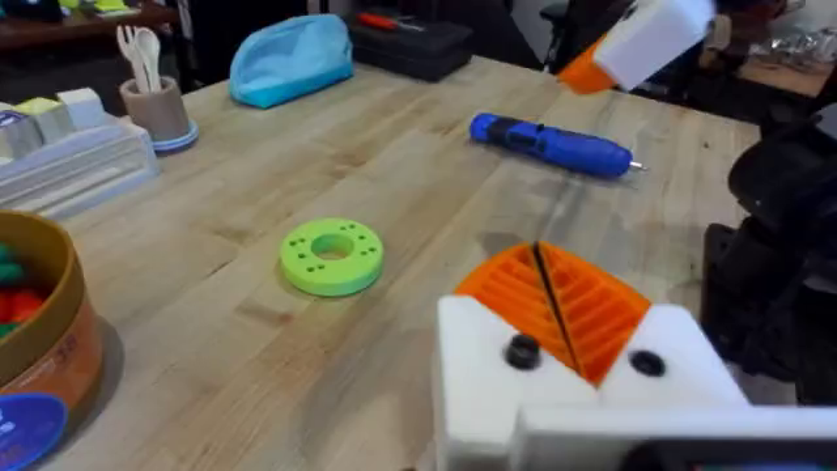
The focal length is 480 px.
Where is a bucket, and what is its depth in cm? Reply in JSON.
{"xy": [50, 348], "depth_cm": 24.3}
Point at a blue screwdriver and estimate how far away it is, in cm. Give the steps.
Position in the image: (589, 155)
Opposite edges: (471, 127), (647, 168)
Size in the image = sqrt((647 - 471)^2 + (168 - 127)^2) = 181 px
Actual size ≈ 23.5 cm
Depth = focal length * actual size / size in the image = 480 * 23.5 / 181 = 62.3 cm
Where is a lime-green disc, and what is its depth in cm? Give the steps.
Position in the image: (332, 247)
Opposite edges: (280, 257), (382, 257)
Size in the image = 382 - 280 = 102 px
Actual size ≈ 8.5 cm
Depth = focal length * actual size / size in the image = 480 * 8.5 / 102 = 40.0 cm
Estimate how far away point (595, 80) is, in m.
0.31
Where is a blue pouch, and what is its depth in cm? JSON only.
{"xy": [292, 59], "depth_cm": 68.8}
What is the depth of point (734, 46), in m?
1.64
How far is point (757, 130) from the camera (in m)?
0.78
